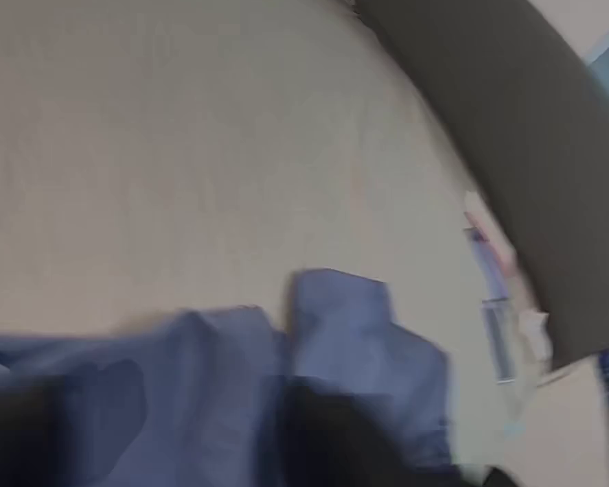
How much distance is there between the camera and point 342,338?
33.5 centimetres

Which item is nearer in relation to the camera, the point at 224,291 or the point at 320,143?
the point at 224,291

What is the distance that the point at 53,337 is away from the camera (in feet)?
0.55

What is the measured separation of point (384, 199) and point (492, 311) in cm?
34.7

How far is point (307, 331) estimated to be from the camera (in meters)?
0.31

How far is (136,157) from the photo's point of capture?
0.26 m

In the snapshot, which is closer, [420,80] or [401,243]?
[401,243]

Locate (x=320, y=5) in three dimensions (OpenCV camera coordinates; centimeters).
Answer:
(8.2, -63.3, 94.4)

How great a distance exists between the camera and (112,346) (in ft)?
0.63

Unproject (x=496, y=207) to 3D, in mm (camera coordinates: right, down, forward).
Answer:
(559, -89, 1064)

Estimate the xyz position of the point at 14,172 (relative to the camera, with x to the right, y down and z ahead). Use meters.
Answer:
(-0.170, -0.042, 0.183)

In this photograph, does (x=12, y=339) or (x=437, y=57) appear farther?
(x=437, y=57)

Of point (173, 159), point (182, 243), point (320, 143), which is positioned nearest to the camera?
point (182, 243)

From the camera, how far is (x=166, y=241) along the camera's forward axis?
0.819 feet

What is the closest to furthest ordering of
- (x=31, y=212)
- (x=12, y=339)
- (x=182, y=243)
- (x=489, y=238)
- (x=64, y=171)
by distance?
(x=12, y=339) → (x=31, y=212) → (x=64, y=171) → (x=182, y=243) → (x=489, y=238)

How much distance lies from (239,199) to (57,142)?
0.15 meters

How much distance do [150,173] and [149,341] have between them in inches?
4.92

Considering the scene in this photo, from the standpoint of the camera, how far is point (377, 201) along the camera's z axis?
0.53 metres

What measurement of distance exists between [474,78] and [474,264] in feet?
2.23

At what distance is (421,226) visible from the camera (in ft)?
2.01

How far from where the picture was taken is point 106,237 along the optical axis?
21.6cm

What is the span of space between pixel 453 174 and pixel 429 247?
445 millimetres

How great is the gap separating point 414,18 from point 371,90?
681mm
